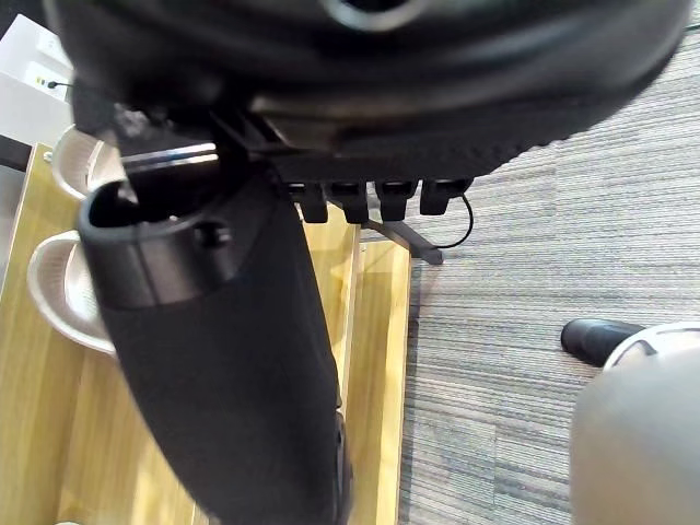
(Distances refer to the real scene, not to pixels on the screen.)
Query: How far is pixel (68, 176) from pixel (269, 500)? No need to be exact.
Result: 29cm
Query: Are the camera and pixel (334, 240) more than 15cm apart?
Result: Yes
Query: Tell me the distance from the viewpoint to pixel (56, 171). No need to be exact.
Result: 23cm
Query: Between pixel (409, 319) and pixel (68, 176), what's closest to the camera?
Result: Pixel (68, 176)
